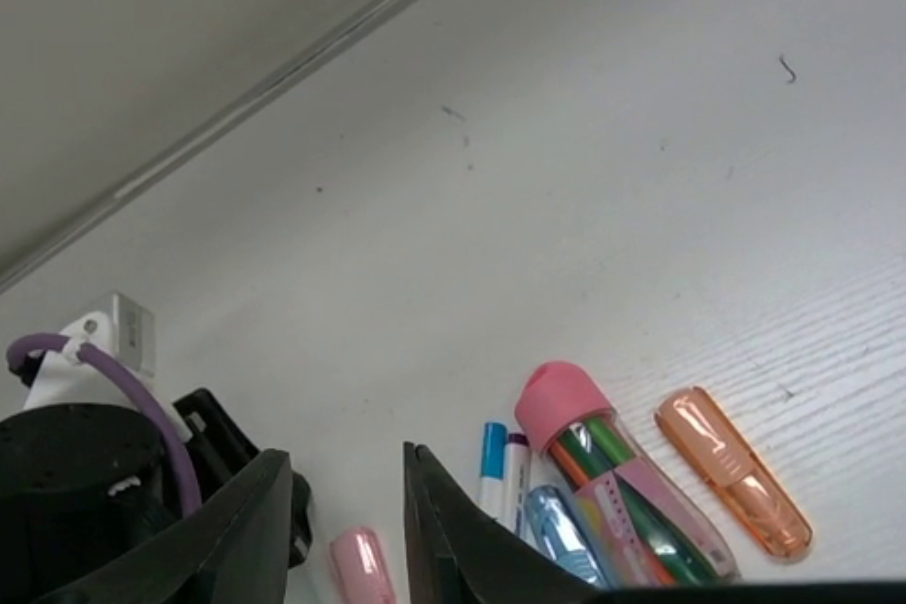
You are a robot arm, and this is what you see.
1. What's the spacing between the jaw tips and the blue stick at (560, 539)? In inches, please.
8.9 inches away.
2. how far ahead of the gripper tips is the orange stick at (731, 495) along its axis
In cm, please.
Looks like 7.8 centimeters.
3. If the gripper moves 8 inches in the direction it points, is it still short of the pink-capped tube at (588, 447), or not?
No.
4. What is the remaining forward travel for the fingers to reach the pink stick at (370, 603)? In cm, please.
6.9 centimeters forward.
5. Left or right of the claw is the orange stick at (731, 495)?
Confirmed: right.
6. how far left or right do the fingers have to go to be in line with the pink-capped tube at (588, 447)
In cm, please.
My estimate is 10.3 centimeters to the right.
